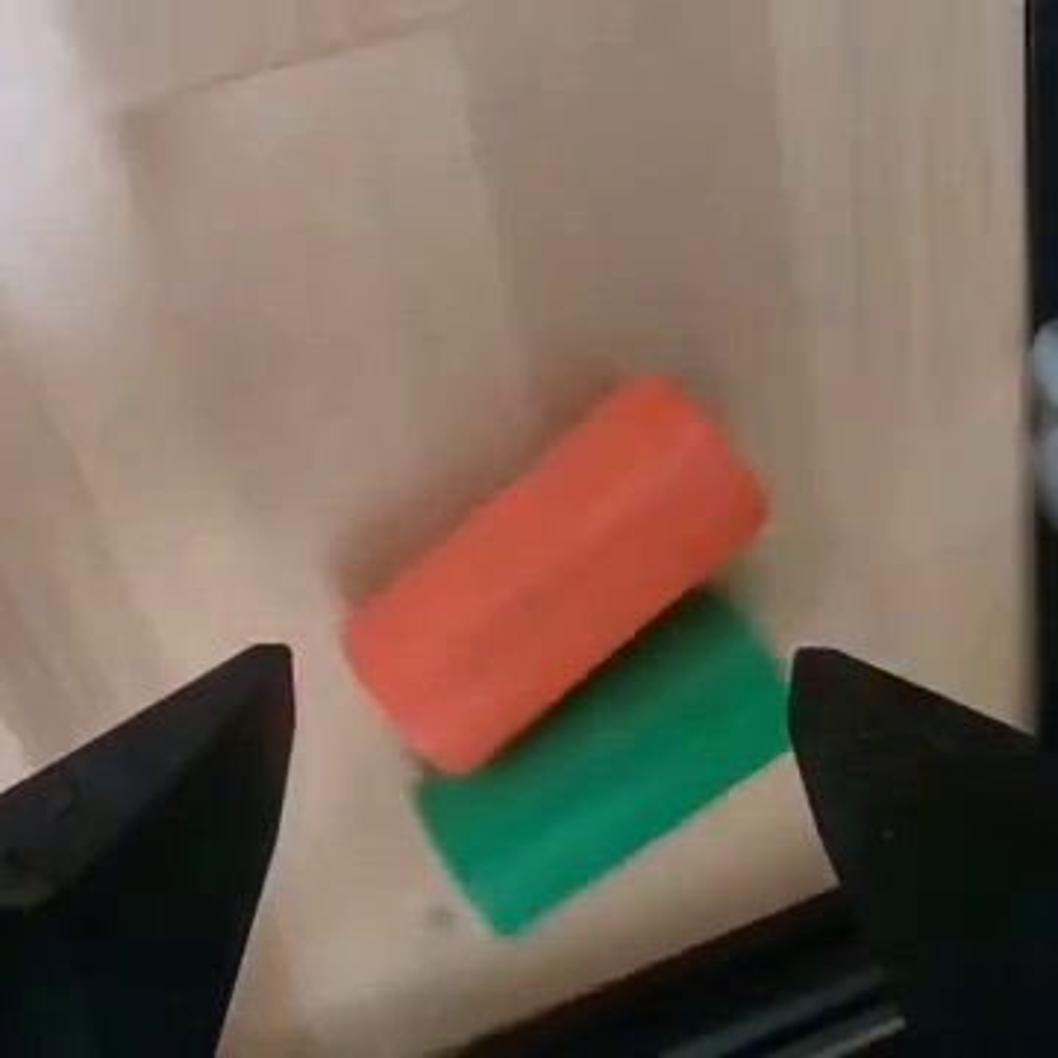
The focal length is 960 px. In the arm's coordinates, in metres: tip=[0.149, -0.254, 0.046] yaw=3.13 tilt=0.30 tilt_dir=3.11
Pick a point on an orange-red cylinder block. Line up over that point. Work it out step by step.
Orange-red cylinder block: at (556, 574)
Spot straight below the gripper: (490, 638)
Offset right in the picture ≈ 0.009 m
Offset up in the picture ≈ 0.008 m
Picture right, in the arm's axes = (cos(yaw), sin(yaw)) = (cos(3.13), sin(3.13)) = (-1.000, 0.012)
Picture up, in the arm's axes = (-sin(yaw), cos(yaw)) = (-0.012, -1.000)
Move = offset right × picture right + offset up × picture up = 0.009 × (-1.000, 0.012) + 0.008 × (-0.012, -1.000) = (-0.009, -0.008) m
New position = tip + move = (0.149, -0.254) + (-0.009, -0.008) = (0.140, -0.262) m
Distance to move = √((-0.009)² + (-0.008)²) = 0.012 m
Lined up to begin with (within 0.02 m)? 0.012 < 0.02, so yes
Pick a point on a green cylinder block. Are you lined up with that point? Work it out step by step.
Green cylinder block: at (609, 765)
Spot straight below the gripper: (490, 638)
Offset right in the picture ≈ 0.019 m
Offset up in the picture ≈ -0.026 m
Picture right, in the arm's axes = (cos(yaw), sin(yaw)) = (cos(3.13), sin(3.13)) = (-1.000, 0.012)
Picture up, in the arm's axes = (-sin(yaw), cos(yaw)) = (-0.012, -1.000)
Move = offset right × picture right + offset up × picture up = 0.019 × (-1.000, 0.012) + (-0.026) × (-0.012, -1.000) = (-0.019, 0.026) m
New position = tip + move = (0.149, -0.254) + (-0.019, 0.026) = (0.130, -0.228) m
Distance to move = √((-0.019)² + 0.026²) = 0.032 m
Lined up (within 0.02 m)? 0.032 ≥ 0.02, so no
